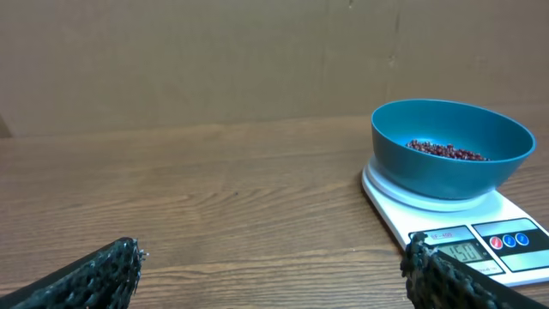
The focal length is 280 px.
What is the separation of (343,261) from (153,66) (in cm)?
49.7

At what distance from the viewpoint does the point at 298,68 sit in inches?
22.76

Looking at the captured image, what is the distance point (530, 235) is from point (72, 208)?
558 millimetres

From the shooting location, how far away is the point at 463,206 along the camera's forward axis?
30.8 centimetres

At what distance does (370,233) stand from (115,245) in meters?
0.296

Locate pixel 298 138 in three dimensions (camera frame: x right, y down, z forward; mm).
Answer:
(44, -32, 539)

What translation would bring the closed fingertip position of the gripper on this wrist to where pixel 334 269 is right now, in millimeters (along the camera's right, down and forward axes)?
(62, 84, 190)

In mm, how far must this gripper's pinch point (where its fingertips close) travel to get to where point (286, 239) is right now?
236

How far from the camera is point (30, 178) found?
452 mm

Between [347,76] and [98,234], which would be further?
[347,76]

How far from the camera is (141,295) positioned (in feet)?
0.877

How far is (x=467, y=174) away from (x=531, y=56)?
1.849 ft

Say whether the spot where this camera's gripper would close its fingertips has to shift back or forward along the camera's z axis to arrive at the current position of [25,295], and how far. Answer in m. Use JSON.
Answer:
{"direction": "back", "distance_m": 0.038}

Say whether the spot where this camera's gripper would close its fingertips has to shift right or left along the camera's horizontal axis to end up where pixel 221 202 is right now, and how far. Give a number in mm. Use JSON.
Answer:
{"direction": "left", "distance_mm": 73}

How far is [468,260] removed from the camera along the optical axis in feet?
0.885

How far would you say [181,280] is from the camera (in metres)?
0.280

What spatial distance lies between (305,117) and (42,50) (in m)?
0.530

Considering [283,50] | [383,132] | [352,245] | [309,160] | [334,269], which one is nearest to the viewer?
[334,269]

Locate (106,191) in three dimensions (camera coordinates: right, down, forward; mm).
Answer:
(-252, 54, 414)

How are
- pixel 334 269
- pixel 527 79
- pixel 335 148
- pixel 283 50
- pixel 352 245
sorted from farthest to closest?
pixel 527 79 > pixel 283 50 > pixel 335 148 > pixel 352 245 > pixel 334 269

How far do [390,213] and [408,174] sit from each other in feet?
0.167

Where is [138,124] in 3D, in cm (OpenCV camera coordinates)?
(-29.9, -6.9, 60.6)

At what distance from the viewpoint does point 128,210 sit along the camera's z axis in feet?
1.232

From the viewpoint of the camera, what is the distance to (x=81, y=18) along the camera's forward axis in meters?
0.496

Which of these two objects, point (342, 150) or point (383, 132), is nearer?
point (383, 132)

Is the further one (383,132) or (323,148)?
(323,148)

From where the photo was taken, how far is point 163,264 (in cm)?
29.8
